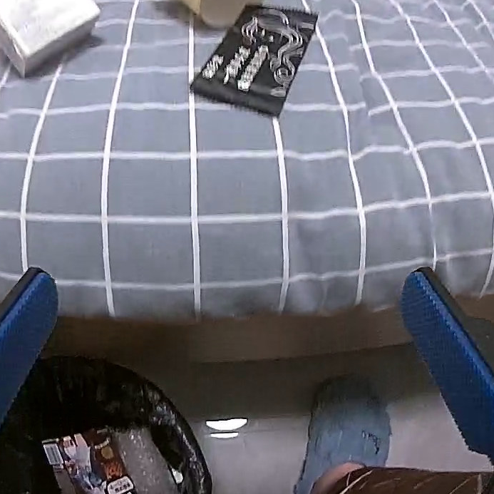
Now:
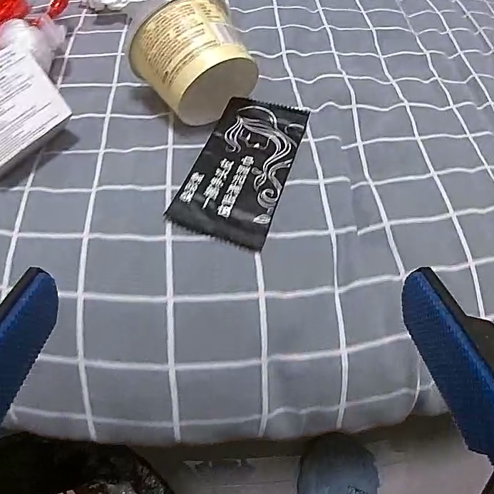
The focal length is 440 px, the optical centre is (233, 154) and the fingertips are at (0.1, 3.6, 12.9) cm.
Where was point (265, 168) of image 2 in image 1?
[279, 54]
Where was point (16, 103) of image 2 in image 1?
[49, 0]
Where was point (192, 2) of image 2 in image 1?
out of view
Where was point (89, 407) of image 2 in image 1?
[108, 271]
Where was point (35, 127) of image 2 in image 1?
[66, 21]
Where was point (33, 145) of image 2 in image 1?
[63, 40]
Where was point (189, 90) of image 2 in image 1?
out of view
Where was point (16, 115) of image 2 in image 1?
[49, 10]
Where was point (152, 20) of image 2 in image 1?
out of view
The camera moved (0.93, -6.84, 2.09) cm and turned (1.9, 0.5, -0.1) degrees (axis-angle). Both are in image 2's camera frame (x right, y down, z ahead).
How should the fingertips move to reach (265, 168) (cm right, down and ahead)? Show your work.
Match in image 1: (279, 54)
Lens distortion: small
Corrected for the turn = (279, 54) rotated by (-1.9, -0.5, 0.1) degrees = (275, 69)
Shift in y = 69 - 168 = -99 px
Pixels from centre = 69 - 154 = -85 px
Depth = (focal length · move down - pixels from centre · move ahead) / shift = (440 · (-6.84) - (-85) · 2.09) / (-99) = (-3009.6 - (-177.65)) / (-99) = -2831.95 / (-99) = 28.6 cm
Right of the camera = (x - centre x) · depth / focal length = (265 - 233) · 28.6 / 440 = 2.1 cm
Down from the camera = (y - centre y) · depth / focal length = (168 - 154) · 28.6 / 440 = 0.9 cm
Offset = (right, down, depth) - fingertips = (2.1, 0.9, 28.6) - (0.1, 3.6, 12.9) = (2.0, -2.7, 15.7) cm
Would closing now pinch that exact spot? no
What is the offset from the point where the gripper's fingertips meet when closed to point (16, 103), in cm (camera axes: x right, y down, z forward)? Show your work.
Match in image 1: (49, 0)
Lens distortion: too large to triangulate
Estimated depth ≈ 27.0 cm
Right of the camera ≈ -14.7 cm
Down from the camera ≈ -3.5 cm
Offset = (right, down, depth) - fingertips = (-14.7, -3.5, 27.0) - (0.1, 3.6, 12.9) = (-14.8, -7.1, 14.1) cm
Would closing now pinch that exact spot? no
